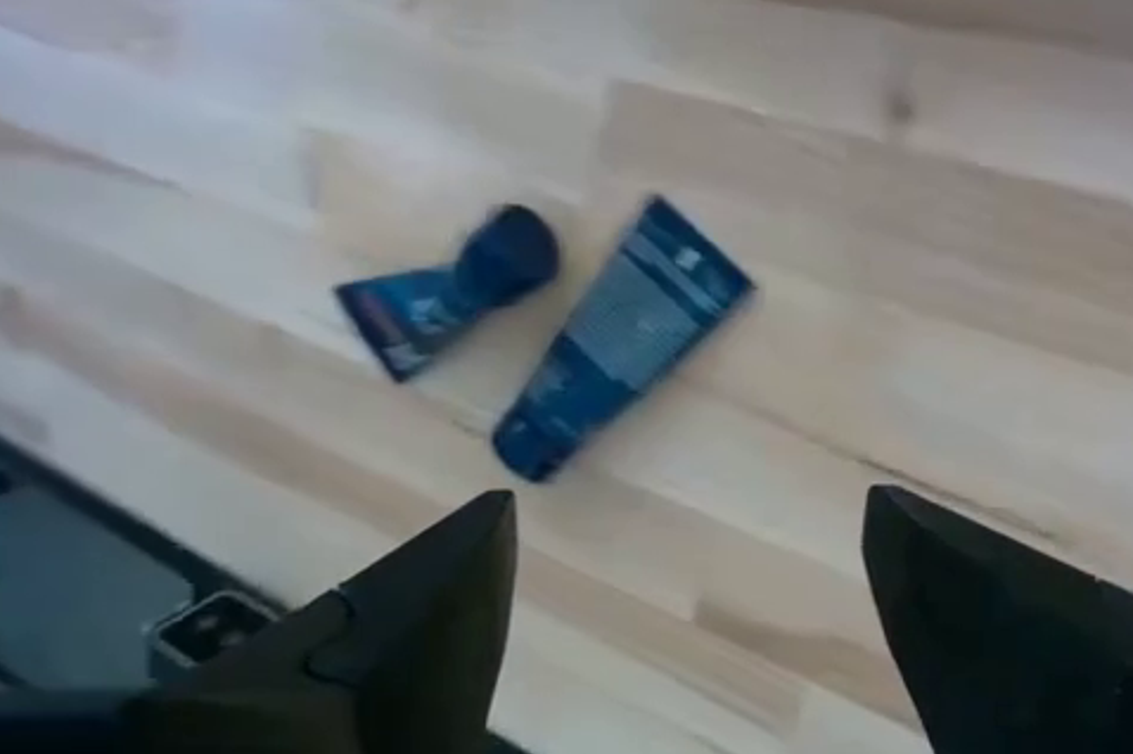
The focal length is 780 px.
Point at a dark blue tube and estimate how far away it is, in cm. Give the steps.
Position in the image: (667, 292)
Opposite edges: (505, 460), (706, 239)
Size in the image = √((706 - 505)² + (460 - 239)²) = 299 px
True size ≈ 10.2 cm
Distance from the camera = focal length × true size / size in the image = 780 × 10.2 / 299 = 26.6 cm
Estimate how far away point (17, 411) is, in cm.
45.0
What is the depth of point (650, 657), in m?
0.299
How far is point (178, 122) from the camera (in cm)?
34.2
